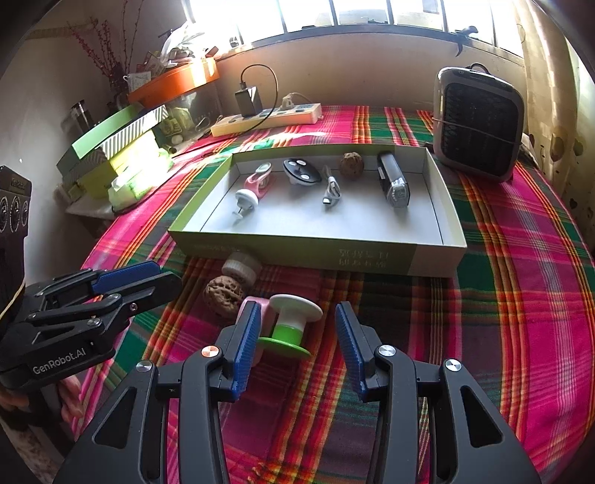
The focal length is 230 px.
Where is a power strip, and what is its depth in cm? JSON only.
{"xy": [266, 119], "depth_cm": 41.0}
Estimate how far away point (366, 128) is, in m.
0.34
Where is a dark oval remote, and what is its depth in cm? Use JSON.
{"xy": [302, 171], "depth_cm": 23.6}
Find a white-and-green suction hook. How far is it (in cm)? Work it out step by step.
Position in the image: (292, 324)
Endpoints: (281, 355), (299, 296)
Apparent size = √((299 − 281)² + (355 − 296)²) = 62 px
True size ≈ 3.4 cm
Depth = focal length × true size ÷ apparent size = 230 × 3.4 ÷ 62 = 12.6 cm
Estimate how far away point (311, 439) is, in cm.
9.6
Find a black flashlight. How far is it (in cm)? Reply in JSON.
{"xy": [392, 182], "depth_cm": 18.5}
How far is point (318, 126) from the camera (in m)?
0.38
